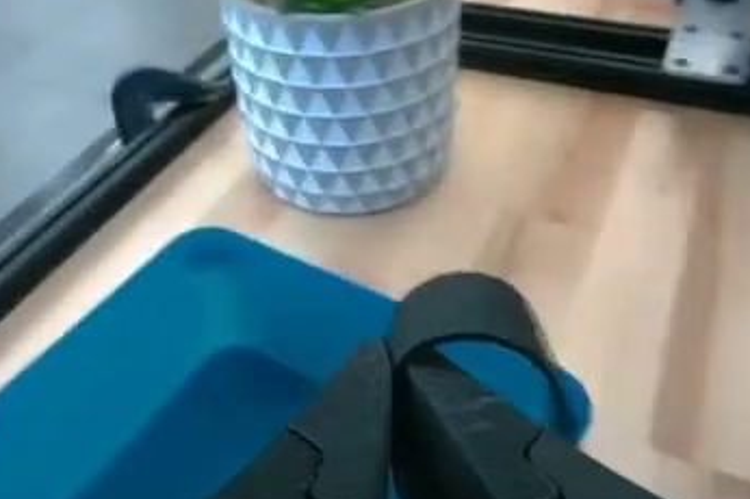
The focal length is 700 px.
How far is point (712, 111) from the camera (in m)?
0.47
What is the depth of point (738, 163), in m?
0.42
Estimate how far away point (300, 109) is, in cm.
36.9
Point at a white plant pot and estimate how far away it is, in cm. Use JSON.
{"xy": [345, 77], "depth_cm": 35.1}
